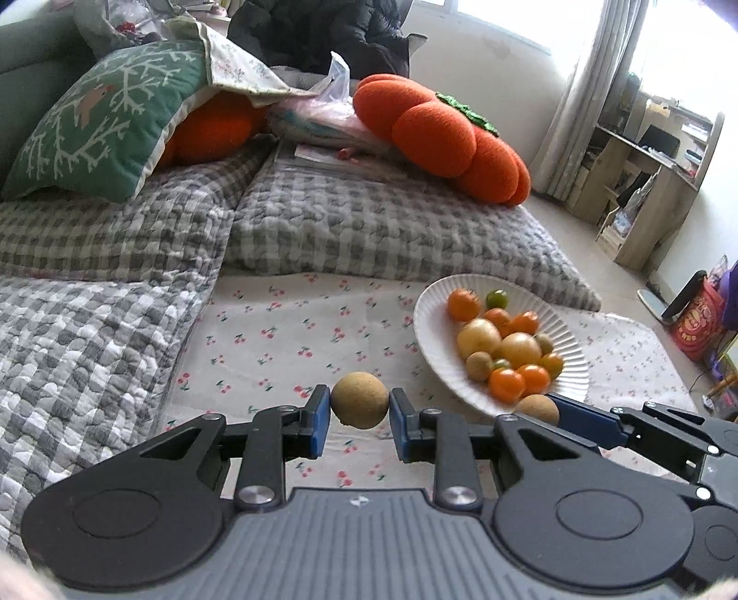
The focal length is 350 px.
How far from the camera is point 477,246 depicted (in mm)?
450

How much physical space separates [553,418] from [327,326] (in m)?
0.257

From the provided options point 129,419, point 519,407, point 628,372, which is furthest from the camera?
point 628,372

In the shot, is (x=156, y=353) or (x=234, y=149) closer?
(x=156, y=353)

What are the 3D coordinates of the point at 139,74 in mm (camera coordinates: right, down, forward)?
(-297, -330, 308)

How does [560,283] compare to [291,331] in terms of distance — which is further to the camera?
[560,283]

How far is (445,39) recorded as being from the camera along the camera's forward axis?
5.382 ft

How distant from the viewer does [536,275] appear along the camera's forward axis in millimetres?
465

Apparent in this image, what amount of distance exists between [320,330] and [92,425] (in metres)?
0.244

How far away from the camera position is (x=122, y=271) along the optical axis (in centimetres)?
32.2

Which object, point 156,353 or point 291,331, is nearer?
point 156,353

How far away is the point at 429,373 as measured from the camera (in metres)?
0.347

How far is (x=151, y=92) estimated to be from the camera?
0.313 meters

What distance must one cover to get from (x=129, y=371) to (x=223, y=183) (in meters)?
0.328

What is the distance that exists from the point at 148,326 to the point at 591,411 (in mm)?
333

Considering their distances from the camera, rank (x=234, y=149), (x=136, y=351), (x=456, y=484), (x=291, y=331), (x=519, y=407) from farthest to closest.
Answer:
(x=234, y=149)
(x=291, y=331)
(x=136, y=351)
(x=519, y=407)
(x=456, y=484)

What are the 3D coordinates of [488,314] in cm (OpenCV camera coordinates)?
(14.8, -0.2, 37.2)

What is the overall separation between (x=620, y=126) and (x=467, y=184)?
2500 millimetres

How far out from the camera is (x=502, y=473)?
0.079 metres

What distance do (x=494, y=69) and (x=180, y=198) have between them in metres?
2.345

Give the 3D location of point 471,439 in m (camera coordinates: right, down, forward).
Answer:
(0.032, 0.035, 0.090)

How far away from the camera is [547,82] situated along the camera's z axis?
1.736 meters

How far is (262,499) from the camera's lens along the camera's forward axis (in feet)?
0.194
